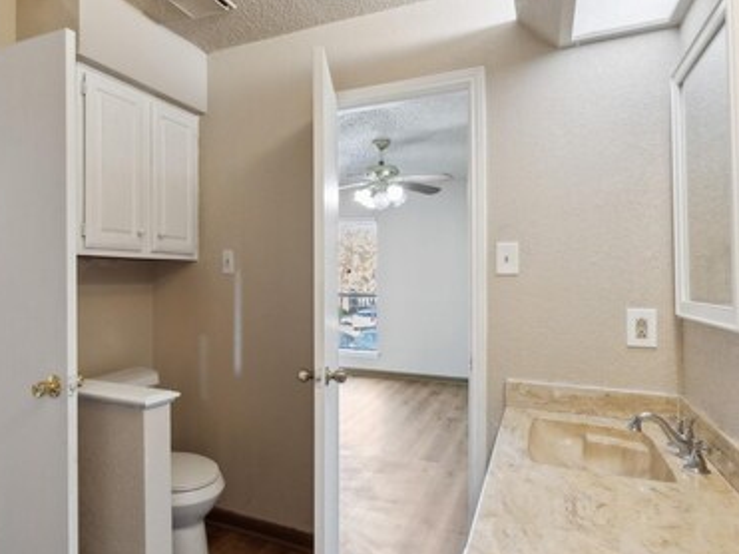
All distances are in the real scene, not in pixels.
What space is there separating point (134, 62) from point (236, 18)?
1.63 feet

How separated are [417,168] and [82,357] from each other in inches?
166

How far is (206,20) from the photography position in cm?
224

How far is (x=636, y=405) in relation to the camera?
6.01ft

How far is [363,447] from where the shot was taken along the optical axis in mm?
3901

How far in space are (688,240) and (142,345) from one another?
7.68ft

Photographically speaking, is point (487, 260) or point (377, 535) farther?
point (377, 535)

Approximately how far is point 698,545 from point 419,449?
3019 mm

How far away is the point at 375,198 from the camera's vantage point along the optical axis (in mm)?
4709

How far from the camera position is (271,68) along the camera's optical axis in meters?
2.45

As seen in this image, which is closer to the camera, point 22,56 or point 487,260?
point 22,56

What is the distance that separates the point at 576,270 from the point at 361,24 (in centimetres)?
138

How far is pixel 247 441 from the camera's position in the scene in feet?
8.00

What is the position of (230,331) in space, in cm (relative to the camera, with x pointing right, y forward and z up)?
(-72, 248, -28)

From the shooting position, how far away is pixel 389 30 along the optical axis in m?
2.25

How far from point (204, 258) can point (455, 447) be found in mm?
2508

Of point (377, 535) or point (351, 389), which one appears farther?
point (351, 389)

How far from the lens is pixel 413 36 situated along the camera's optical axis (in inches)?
86.9

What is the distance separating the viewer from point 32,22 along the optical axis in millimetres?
1917

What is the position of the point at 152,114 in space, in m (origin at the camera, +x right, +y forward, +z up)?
(-1.00, 2.21, 0.74)

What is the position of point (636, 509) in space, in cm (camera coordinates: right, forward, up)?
(54, 114, -49)

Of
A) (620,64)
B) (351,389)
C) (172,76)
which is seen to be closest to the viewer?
(620,64)

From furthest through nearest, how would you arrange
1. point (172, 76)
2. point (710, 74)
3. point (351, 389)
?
point (351, 389)
point (172, 76)
point (710, 74)
